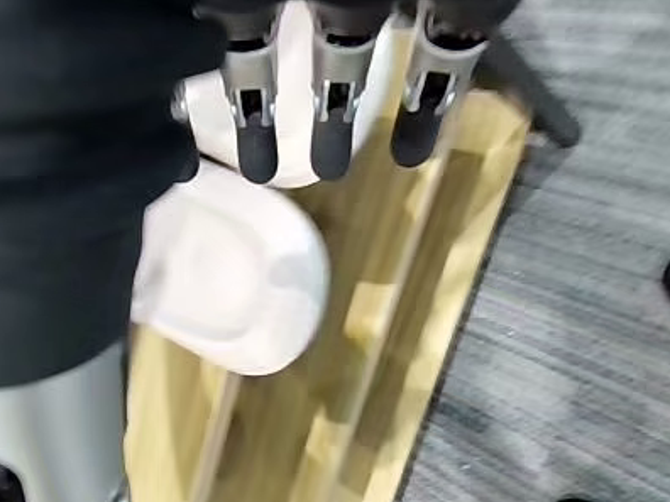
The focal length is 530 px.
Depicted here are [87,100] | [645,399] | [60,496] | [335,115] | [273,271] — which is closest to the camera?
[87,100]

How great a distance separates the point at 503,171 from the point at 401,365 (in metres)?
0.22

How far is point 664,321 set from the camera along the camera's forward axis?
0.58 meters

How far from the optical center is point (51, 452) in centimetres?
7.0

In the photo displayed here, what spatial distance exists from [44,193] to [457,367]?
0.66 meters

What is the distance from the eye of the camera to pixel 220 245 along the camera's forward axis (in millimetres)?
252

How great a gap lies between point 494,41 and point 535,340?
1.194 ft

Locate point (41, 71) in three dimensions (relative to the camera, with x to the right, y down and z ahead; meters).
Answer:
(-0.026, -0.016, 0.044)

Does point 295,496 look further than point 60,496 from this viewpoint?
Yes

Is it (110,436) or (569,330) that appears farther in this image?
(569,330)

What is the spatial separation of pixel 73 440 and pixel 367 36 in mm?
111

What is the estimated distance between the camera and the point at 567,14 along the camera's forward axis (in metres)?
0.61

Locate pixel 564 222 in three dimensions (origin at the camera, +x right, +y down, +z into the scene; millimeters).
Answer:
(234, -28, 618)

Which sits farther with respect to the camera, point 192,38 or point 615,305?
point 615,305

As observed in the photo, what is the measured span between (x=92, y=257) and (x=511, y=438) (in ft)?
2.15

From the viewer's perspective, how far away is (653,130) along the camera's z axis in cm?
58.3

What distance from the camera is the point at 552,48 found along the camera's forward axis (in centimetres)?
62.1

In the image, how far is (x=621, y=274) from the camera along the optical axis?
0.59 meters

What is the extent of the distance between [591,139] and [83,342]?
626 mm

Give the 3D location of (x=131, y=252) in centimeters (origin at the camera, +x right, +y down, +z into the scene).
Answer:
(-2.7, 0.0, 6.7)

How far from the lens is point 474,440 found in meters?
0.66

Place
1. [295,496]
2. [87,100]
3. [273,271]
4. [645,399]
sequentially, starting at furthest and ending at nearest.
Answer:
[645,399] → [295,496] → [273,271] → [87,100]

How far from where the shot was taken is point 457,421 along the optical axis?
66.4cm
